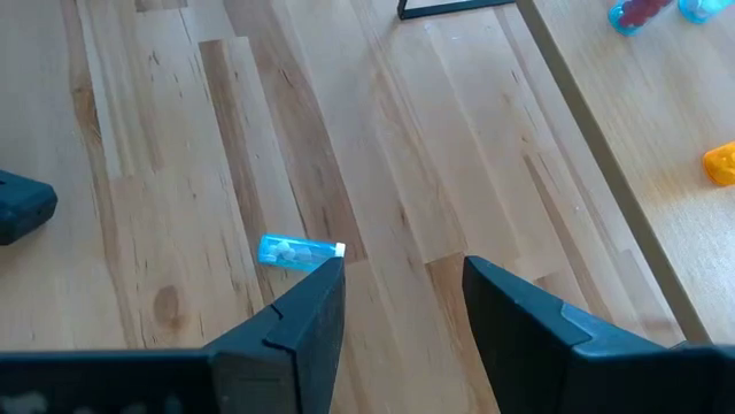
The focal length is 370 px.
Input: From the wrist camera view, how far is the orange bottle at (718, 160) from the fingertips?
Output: 207 millimetres in a straight line.
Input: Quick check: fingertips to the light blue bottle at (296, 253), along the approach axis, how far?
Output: About 155 millimetres.
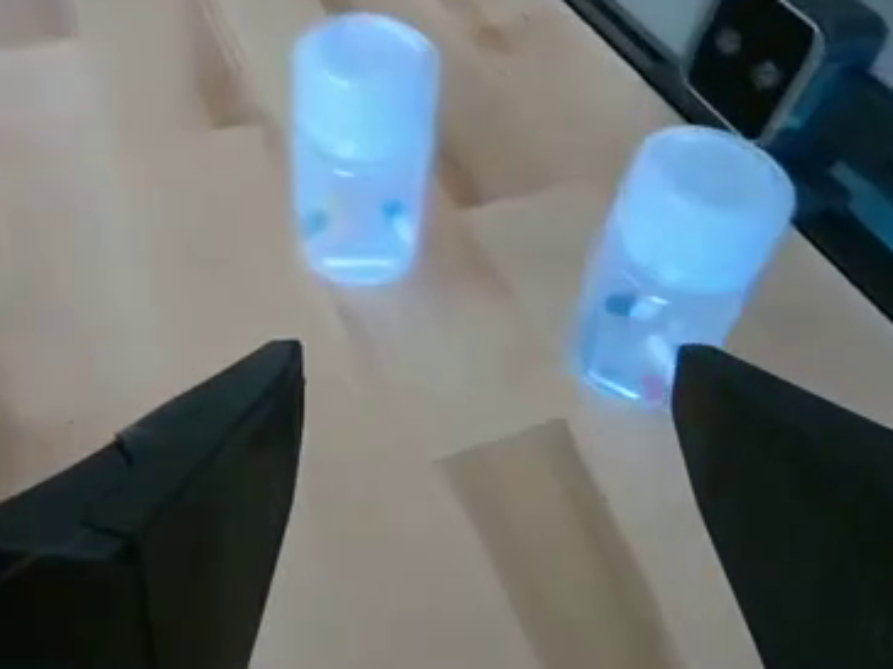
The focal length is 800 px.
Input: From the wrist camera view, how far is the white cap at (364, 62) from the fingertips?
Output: 90 millimetres in a straight line.
